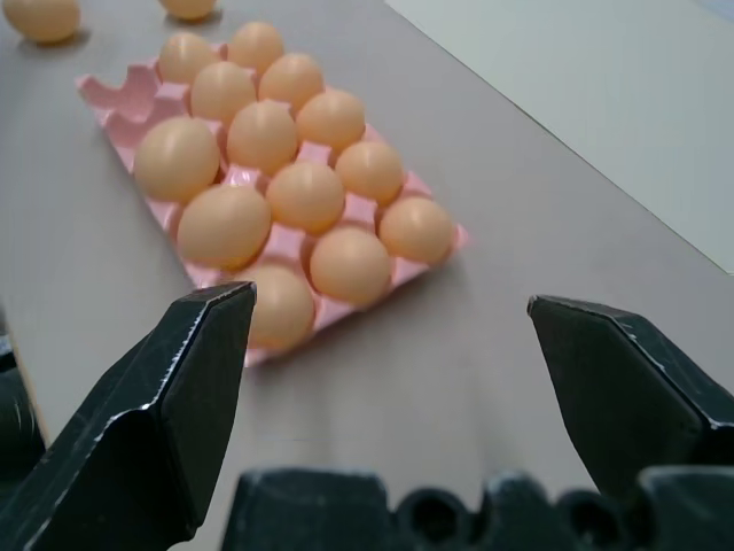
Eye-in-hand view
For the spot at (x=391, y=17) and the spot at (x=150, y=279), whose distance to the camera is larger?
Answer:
spot at (x=391, y=17)
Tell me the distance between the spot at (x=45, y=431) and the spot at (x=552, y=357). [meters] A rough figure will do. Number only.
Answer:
0.20
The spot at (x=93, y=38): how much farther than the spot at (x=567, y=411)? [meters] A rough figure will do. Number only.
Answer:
0.28
